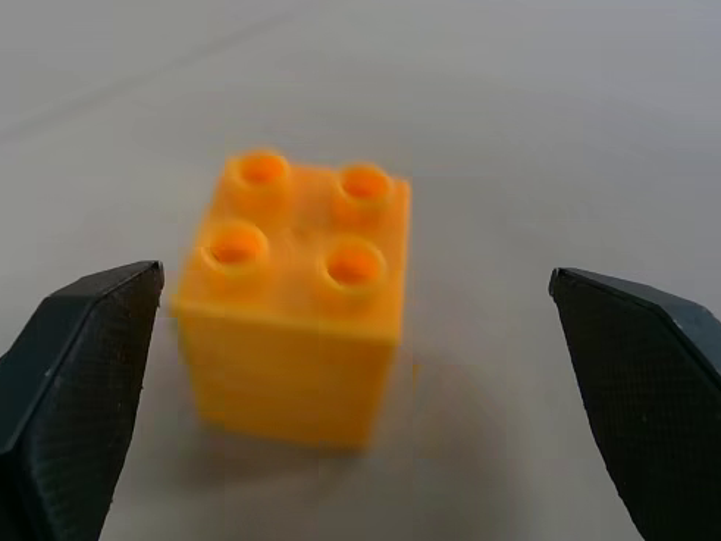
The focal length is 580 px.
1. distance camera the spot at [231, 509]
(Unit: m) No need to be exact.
About 0.09 metres from the camera.
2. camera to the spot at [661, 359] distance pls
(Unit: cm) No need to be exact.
It's about 7 centimetres away.
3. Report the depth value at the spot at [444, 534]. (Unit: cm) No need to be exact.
It's 9 centimetres away.
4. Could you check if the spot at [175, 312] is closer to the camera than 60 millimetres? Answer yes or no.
No
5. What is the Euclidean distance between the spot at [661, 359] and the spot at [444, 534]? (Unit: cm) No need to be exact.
~4 centimetres
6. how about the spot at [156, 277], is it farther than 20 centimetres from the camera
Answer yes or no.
No
